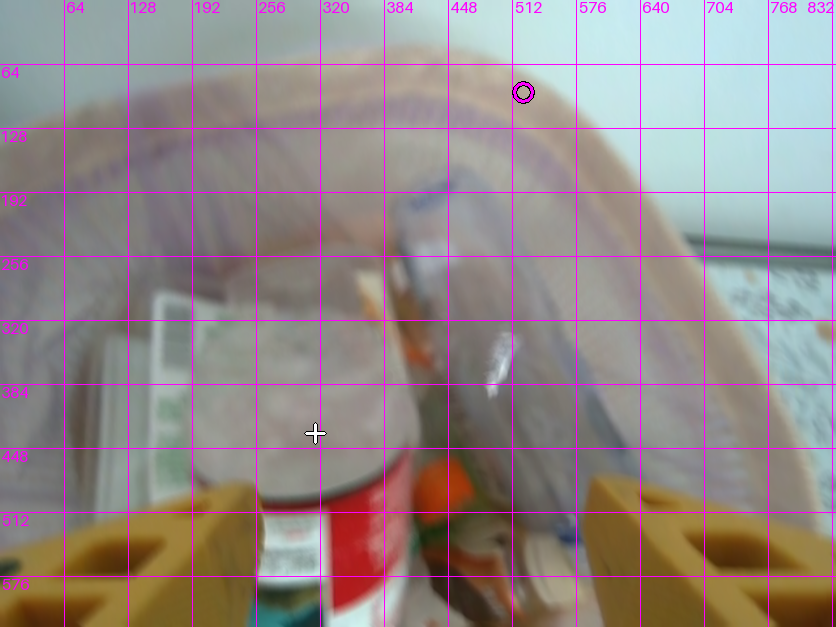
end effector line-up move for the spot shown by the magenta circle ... 4.3 cm right, 6.4 cm up.
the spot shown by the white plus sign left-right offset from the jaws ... 2.5 cm left.
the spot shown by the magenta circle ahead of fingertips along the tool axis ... 16.4 cm.
